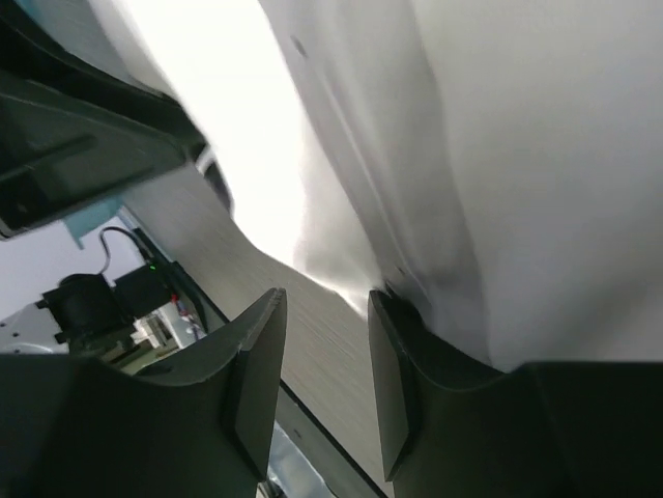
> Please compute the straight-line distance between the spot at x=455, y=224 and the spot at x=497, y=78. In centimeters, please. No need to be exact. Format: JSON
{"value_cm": 4}
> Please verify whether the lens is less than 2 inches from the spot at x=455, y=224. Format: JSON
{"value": false}
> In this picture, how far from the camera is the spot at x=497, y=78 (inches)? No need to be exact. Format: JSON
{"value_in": 3}
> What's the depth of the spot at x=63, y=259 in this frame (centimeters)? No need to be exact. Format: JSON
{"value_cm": 76}
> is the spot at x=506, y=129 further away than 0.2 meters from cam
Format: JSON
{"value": false}
